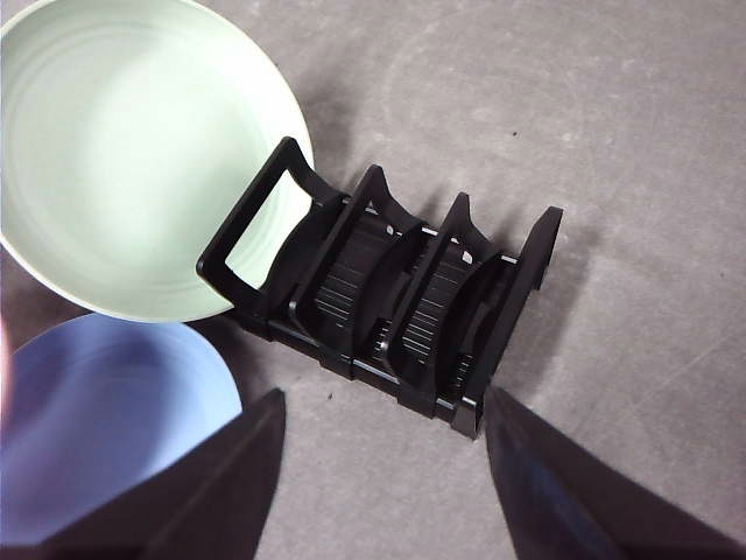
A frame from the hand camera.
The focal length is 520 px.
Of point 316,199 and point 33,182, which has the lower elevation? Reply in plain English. It's point 316,199.
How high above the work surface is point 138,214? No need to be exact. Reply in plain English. Its height is 72 mm.
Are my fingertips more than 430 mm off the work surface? Nope
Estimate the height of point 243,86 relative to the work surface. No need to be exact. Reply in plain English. It's 78 mm up.
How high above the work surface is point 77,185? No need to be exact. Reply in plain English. It's 99 mm up.
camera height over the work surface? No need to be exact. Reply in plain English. The camera is at 324 mm.
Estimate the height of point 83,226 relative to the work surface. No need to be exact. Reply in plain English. It's 87 mm up.
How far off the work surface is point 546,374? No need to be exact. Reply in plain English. Its height is 0 mm.
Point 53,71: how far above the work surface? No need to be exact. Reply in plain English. It's 142 mm up.
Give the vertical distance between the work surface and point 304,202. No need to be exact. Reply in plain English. It's 31 mm up.
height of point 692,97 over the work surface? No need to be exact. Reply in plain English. It's 0 mm up.
